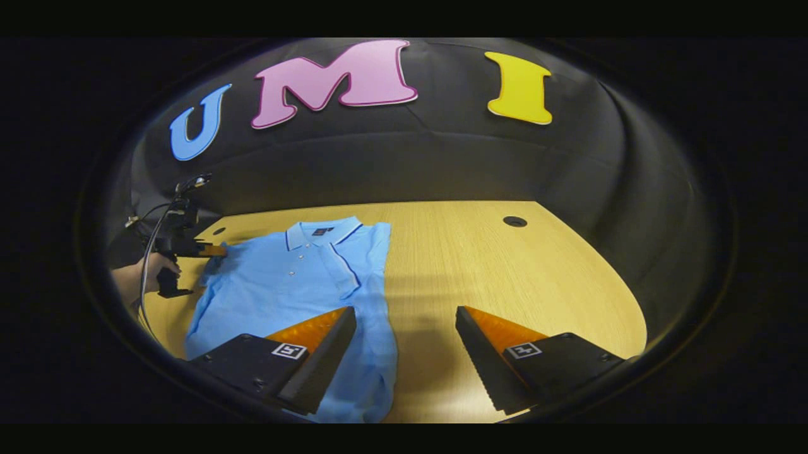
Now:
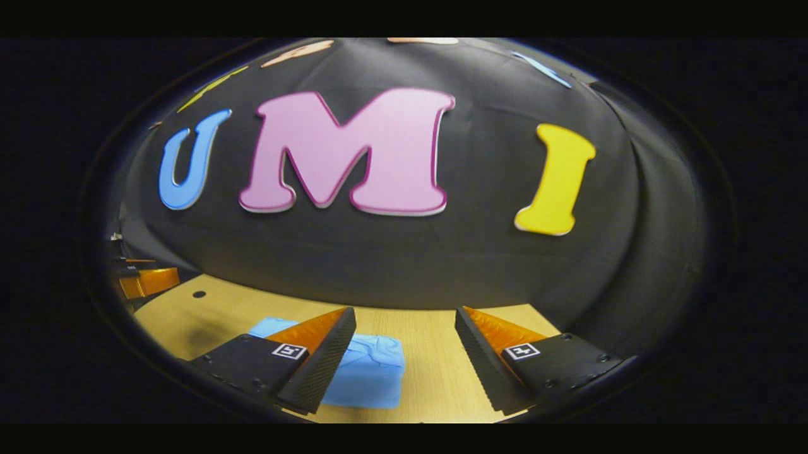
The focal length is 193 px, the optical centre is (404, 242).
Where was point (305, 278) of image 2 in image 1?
[311, 179]
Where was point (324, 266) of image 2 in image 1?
[327, 161]
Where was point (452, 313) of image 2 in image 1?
[452, 198]
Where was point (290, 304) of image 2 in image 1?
[301, 212]
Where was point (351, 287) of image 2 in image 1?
[353, 177]
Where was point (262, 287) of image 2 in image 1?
[275, 206]
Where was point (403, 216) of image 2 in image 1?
[385, 107]
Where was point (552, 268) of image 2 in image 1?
[545, 160]
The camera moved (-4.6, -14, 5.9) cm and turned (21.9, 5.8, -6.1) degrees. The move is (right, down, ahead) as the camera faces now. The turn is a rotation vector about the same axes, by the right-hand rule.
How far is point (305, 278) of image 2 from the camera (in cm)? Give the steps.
In image 1: (311, 179)
Lens distortion: too large to triangulate
Depth ~ 39.2 cm
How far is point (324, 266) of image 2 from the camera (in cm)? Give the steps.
In image 1: (327, 161)
Lens distortion: too large to triangulate
Depth ~ 37.5 cm
